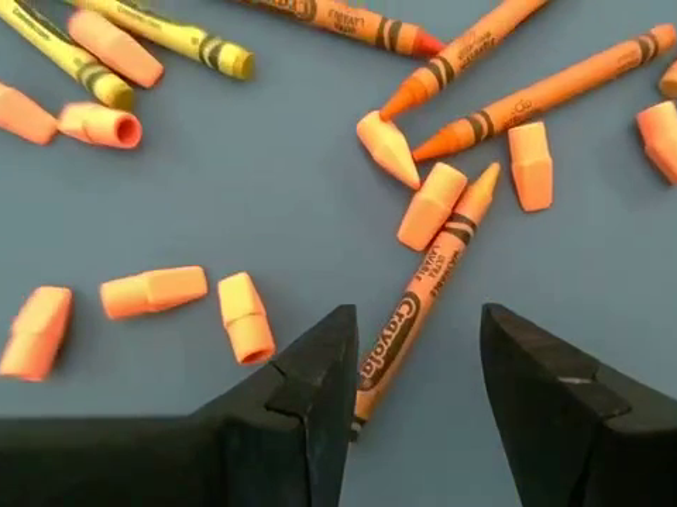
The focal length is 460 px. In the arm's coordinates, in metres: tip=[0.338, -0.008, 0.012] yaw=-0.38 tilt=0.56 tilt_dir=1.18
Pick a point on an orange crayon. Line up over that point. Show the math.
Orange crayon: pixel (484, 35)
Going straight down, the gripper lands at: (416, 330)
Offset right in the image ≈ 0.021 m
Offset up in the image ≈ 0.087 m
Image right, in the arm's axes = (cos(yaw), sin(yaw)) = (cos(-0.38), sin(-0.38)) = (0.929, -0.371)
Image up, in the arm's axes = (-sin(yaw), cos(yaw)) = (0.371, 0.929)
Move = offset right * image right + offset up * image up = 0.021 * (0.929, -0.371) + 0.087 * (0.371, 0.929) = (0.052, 0.073) m
New position = tip + move = (0.338, -0.008) + (0.052, 0.073) = (0.390, 0.065) m
Distance to move = sqrt(0.052^2 + 0.073^2) = 0.090 m
Lined up before moving (within 0.02 m)? 0.090 >= 0.02, so no
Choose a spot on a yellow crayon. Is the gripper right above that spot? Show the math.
Yellow crayon: pixel (71, 51)
Going straight down, the gripper lands at: (416, 330)
Offset right in the image ≈ -0.099 m
Offset up in the image ≈ 0.078 m
Image right, in the arm's axes = (cos(yaw), sin(yaw)) = (cos(-0.38), sin(-0.38)) = (0.929, -0.371)
Image up, in the arm's axes = (-sin(yaw), cos(yaw)) = (0.371, 0.929)
Move = offset right * image right + offset up * image up = -0.099 * (0.929, -0.371) + 0.078 * (0.371, 0.929) = (-0.063, 0.109) m
New position = tip + move = (0.338, -0.008) + (-0.063, 0.109) = (0.275, 0.101) m
Distance to move = sqrt((-0.063)^2 + 0.109^2) = 0.126 m
Lined up (within 0.02 m)? 0.126 >= 0.02, so no
